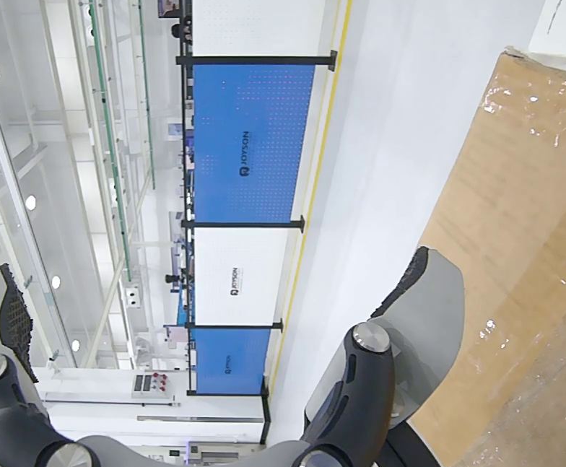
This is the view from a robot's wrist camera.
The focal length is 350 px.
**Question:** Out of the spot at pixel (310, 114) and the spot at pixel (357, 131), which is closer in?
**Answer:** The spot at pixel (357, 131).

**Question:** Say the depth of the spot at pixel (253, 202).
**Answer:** Its depth is about 3.25 meters.

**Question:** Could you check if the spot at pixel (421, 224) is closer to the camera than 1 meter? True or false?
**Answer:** False.

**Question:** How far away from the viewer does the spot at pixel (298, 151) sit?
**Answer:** 3.08 meters from the camera.

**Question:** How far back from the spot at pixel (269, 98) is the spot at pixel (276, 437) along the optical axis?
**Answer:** Close to 1.35 meters.

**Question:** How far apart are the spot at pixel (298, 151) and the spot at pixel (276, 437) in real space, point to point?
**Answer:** roughly 3.34 meters

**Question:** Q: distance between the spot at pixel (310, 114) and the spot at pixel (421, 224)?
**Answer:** Around 1.62 meters.

